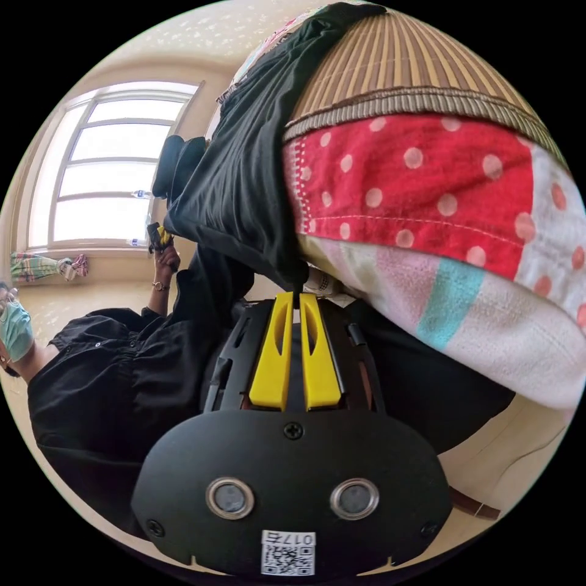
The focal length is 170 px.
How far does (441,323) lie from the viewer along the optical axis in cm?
7.5

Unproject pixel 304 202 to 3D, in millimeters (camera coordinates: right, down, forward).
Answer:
(9, -70, 110)

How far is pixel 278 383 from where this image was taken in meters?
0.07

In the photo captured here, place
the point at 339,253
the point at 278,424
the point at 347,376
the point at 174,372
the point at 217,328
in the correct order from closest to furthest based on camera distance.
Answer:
1. the point at 278,424
2. the point at 347,376
3. the point at 339,253
4. the point at 174,372
5. the point at 217,328

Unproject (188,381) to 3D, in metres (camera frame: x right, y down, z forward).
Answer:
(-0.204, 0.159, 0.274)

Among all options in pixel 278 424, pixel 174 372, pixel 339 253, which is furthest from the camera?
pixel 174 372

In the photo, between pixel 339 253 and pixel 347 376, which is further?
pixel 339 253

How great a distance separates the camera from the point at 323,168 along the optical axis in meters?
0.08

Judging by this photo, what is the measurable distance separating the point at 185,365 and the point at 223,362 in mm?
315

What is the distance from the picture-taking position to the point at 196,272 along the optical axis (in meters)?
0.54

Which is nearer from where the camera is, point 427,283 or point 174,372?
point 427,283

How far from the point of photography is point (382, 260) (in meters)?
0.09

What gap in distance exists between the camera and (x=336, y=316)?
0.10 meters

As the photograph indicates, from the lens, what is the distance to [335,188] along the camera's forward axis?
8.5cm

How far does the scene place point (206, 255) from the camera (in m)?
0.57

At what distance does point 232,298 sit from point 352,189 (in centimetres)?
54.7

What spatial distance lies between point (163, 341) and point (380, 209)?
1.482 feet

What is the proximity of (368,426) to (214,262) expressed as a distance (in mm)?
627

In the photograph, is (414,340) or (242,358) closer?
(242,358)

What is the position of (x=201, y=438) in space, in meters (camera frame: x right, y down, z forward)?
(-0.029, 0.044, 0.039)

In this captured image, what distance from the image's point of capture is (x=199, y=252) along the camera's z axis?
574mm

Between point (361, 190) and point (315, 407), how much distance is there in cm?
10.3

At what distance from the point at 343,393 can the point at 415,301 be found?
0.219 ft
